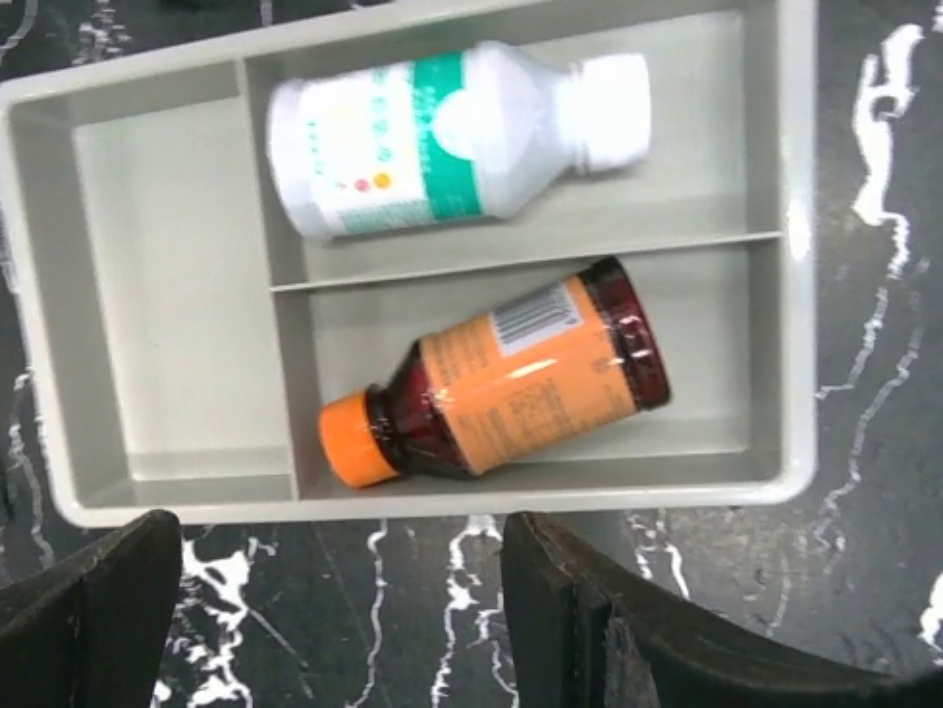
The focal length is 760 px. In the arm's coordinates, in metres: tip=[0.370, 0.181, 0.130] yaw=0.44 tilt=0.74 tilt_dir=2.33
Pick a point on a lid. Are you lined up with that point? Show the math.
Lid: pixel (348, 440)
Spot straight below the gripper: (417, 452)
Offset right in the image ≈ -0.021 m
Offset up in the image ≈ 0.002 m
Image right, in the arm's axes = (cos(yaw), sin(yaw)) = (cos(0.44), sin(0.44)) = (0.905, 0.426)
Image up, in the arm's axes = (-sin(yaw), cos(yaw)) = (-0.426, 0.905)
Move = offset right × image right + offset up × image up = -0.021 × (0.905, 0.426) + 0.002 × (-0.426, 0.905) = (-0.020, -0.007) m
New position = tip + move = (0.370, 0.181) + (-0.020, -0.007) = (0.350, 0.174) m
Length of the move = √((-0.020)² + (-0.007)²) = 0.021 m
Lined up (within 0.02 m)? 0.021 ≥ 0.02, so no
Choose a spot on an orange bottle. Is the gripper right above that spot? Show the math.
Orange bottle: pixel (558, 363)
Spot straight below the gripper: (417, 452)
Offset right in the image ≈ 0.038 m
Offset up in the image ≈ 0.027 m
Image right, in the arm's axes = (cos(yaw), sin(yaw)) = (cos(0.44), sin(0.44)) = (0.905, 0.426)
Image up, in the arm's axes = (-sin(yaw), cos(yaw)) = (-0.426, 0.905)
Move = offset right × image right + offset up × image up = 0.038 × (0.905, 0.426) + 0.027 × (-0.426, 0.905) = (0.023, 0.041) m
New position = tip + move = (0.370, 0.181) + (0.023, 0.041) = (0.393, 0.222) m
Length of the move = √(0.023² + 0.041²) = 0.047 m
Lined up (within 0.02 m)? 0.047 ≥ 0.02, so no
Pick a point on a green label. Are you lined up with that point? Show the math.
Green label: pixel (450, 182)
Spot straight below the gripper: (417, 452)
Offset right in the image ≈ 0.009 m
Offset up in the image ≈ 0.074 m
Image right, in the arm's axes = (cos(yaw), sin(yaw)) = (cos(0.44), sin(0.44)) = (0.905, 0.426)
Image up, in the arm's axes = (-sin(yaw), cos(yaw)) = (-0.426, 0.905)
Move = offset right × image right + offset up × image up = 0.009 × (0.905, 0.426) + 0.074 × (-0.426, 0.905) = (-0.023, 0.071) m
New position = tip + move = (0.370, 0.181) + (-0.023, 0.071) = (0.347, 0.252) m
Length of the move = √((-0.023)² + 0.071²) = 0.075 m
Lined up (within 0.02 m)? 0.075 ≥ 0.02, so no
